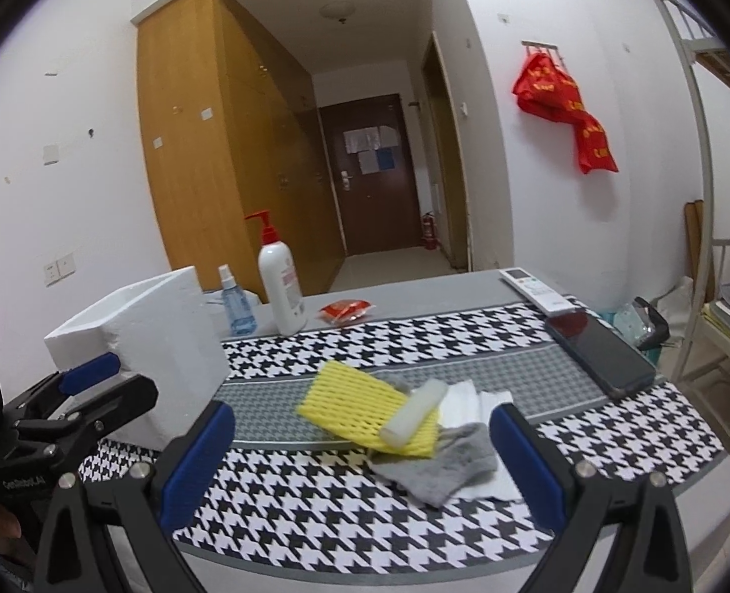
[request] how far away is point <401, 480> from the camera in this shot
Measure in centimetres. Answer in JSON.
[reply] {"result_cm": 18.9}
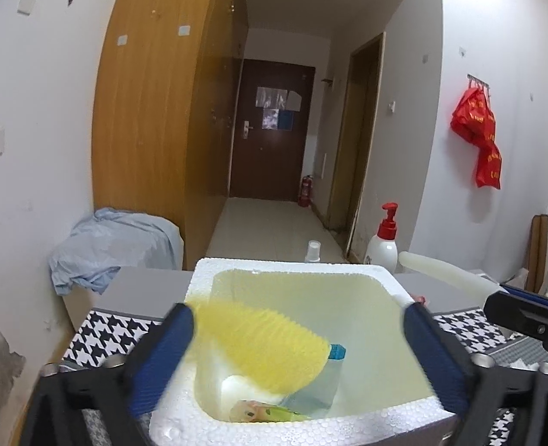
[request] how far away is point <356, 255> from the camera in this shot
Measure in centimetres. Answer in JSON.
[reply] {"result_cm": 215.2}
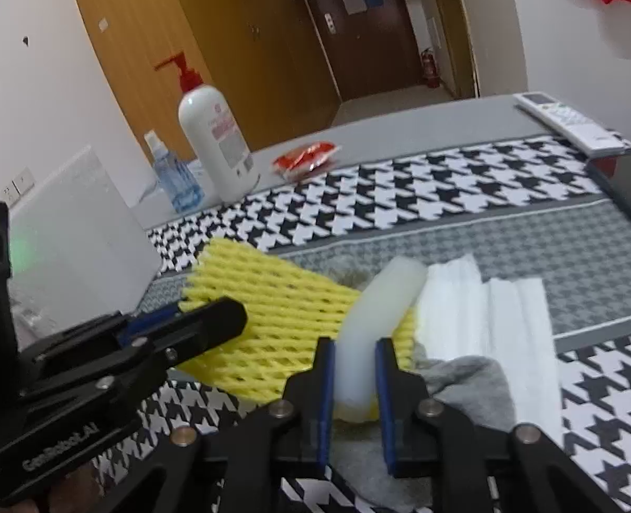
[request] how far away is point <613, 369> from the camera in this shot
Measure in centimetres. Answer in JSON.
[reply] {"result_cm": 9.5}
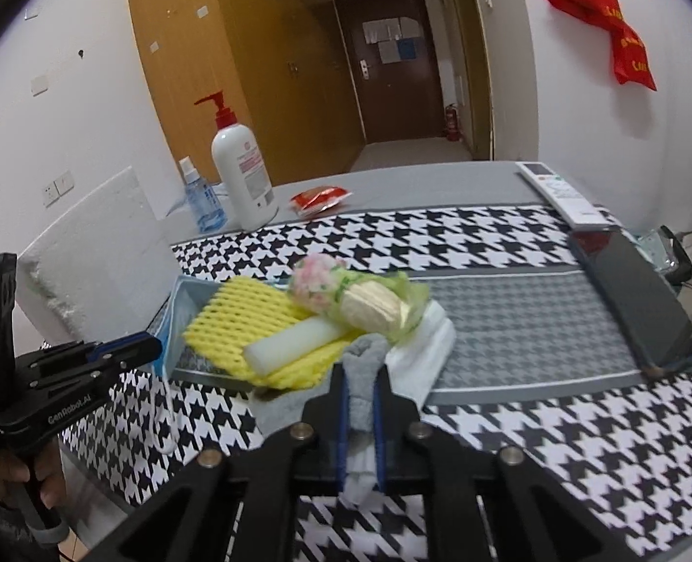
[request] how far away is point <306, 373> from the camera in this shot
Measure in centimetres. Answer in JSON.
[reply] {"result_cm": 14.9}
